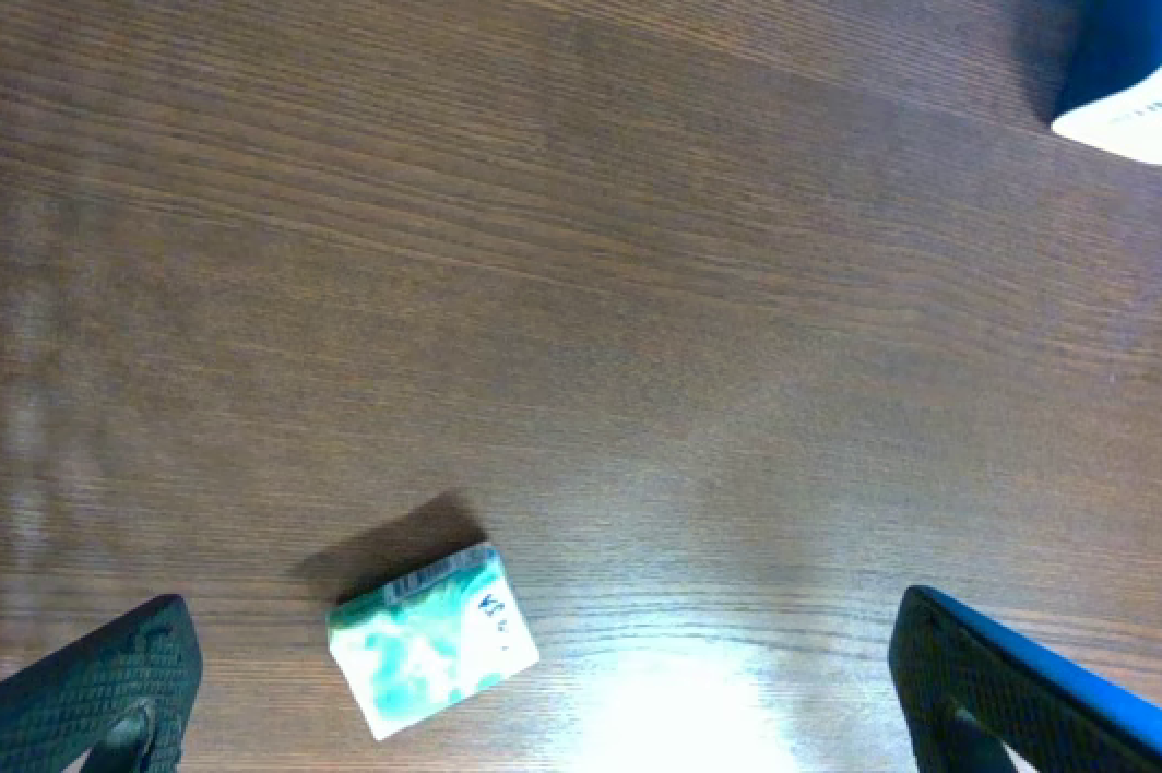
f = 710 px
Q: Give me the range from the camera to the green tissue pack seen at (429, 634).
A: 28.2 cm
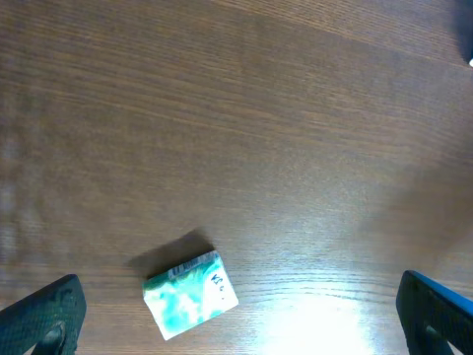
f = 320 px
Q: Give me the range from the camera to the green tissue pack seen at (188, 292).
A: 28.2 cm
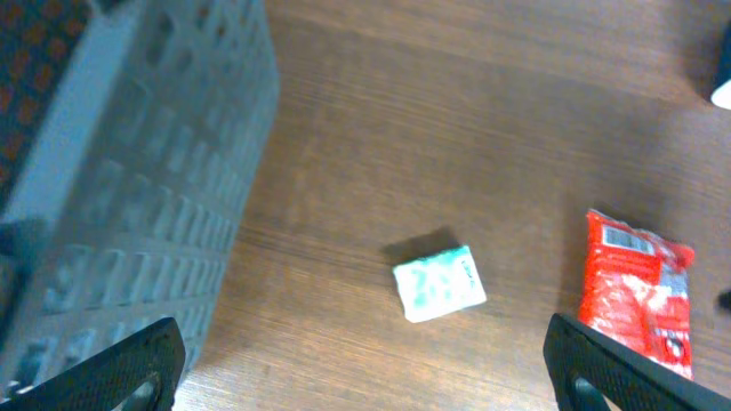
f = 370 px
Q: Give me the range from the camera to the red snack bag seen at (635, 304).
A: 33.0 cm
